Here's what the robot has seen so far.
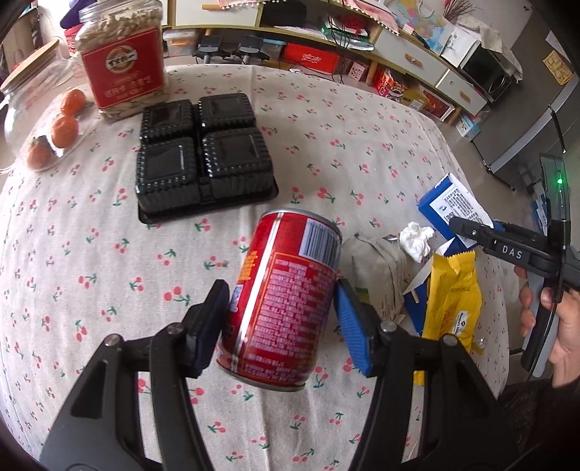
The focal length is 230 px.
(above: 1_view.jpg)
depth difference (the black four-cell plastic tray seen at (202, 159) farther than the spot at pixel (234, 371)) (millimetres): 65
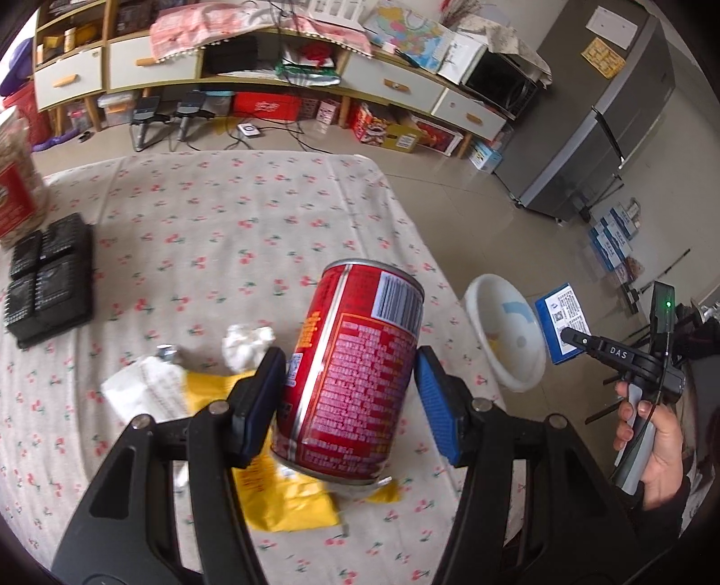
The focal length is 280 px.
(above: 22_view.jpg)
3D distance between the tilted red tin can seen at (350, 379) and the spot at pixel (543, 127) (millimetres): 1744
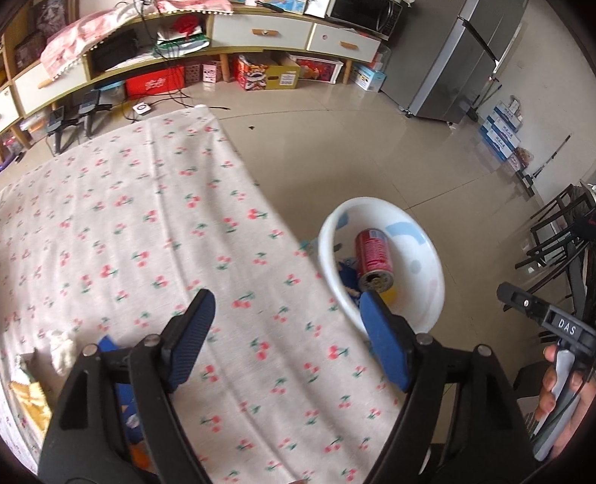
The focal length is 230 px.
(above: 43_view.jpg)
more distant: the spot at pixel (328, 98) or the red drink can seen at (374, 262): spot at pixel (328, 98)
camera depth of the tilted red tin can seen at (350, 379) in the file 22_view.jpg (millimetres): 88
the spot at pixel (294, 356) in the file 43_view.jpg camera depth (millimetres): 172
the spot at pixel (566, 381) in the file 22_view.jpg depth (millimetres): 783
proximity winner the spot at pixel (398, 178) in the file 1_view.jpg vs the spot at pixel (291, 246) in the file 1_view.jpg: spot at pixel (291, 246) in the file 1_view.jpg
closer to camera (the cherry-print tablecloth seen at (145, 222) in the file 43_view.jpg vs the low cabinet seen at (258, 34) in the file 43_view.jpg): cherry-print tablecloth
